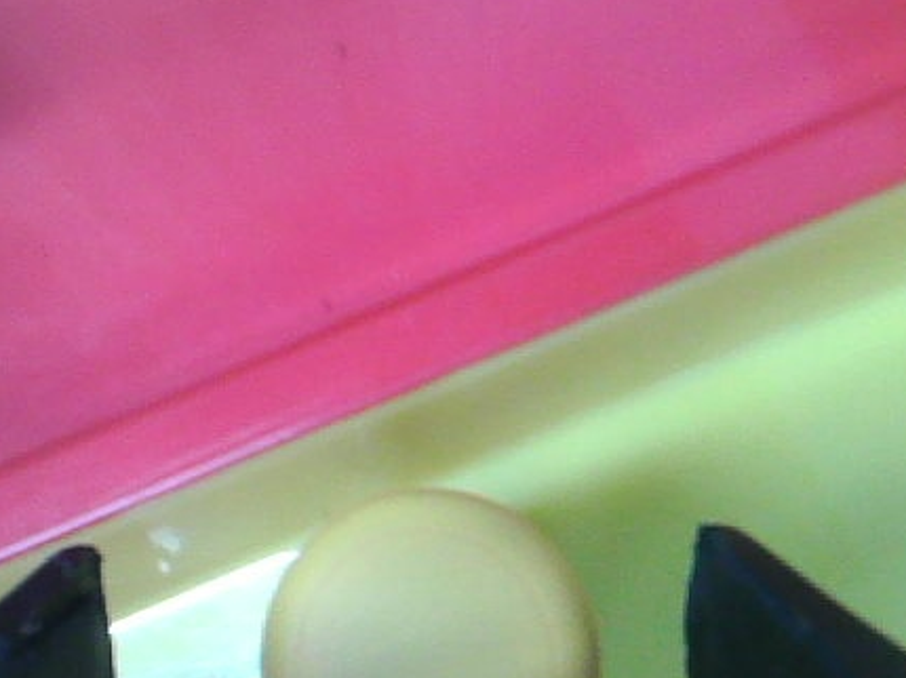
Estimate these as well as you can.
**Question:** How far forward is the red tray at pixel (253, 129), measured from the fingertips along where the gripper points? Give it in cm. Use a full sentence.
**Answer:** The approach depth from the fingertips to the red tray at pixel (253, 129) is about 12.1 cm.

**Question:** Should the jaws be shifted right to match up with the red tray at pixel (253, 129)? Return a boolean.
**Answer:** false

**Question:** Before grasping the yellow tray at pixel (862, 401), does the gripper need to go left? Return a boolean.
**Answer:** false

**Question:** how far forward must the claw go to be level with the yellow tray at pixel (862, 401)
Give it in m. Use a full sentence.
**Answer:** In the pointing direction, the distance still to close between the jaws and the yellow tray at pixel (862, 401) is 0.080 m.

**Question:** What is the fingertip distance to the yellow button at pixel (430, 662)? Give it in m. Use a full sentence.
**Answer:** The yellow button at pixel (430, 662) is located 0.005 m from the end effector's fingertips.

